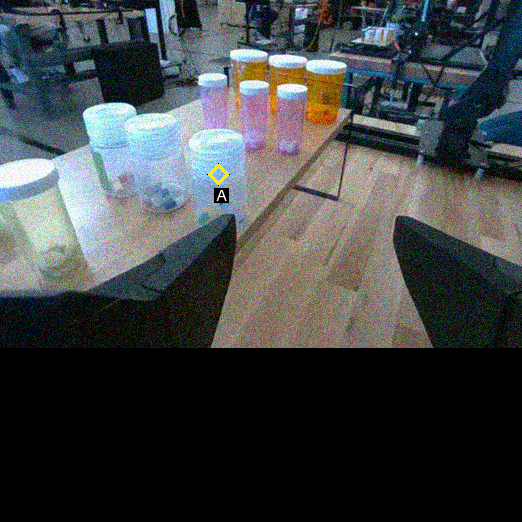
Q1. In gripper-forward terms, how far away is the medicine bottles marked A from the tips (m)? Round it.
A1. Approx. 0.08m

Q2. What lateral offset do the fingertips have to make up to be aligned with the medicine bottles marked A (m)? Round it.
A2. Left by 0.05m

